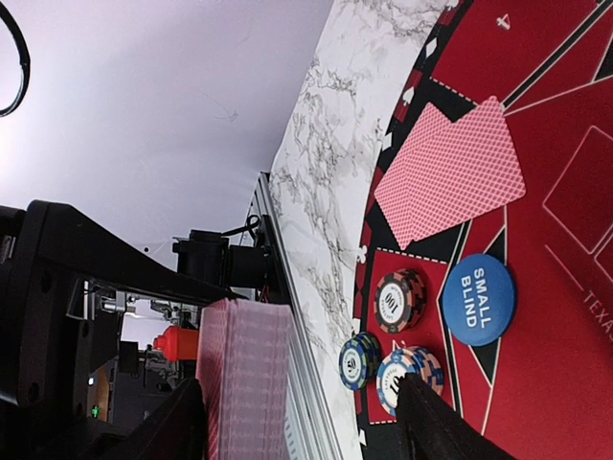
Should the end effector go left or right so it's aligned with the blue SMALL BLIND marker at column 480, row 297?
right
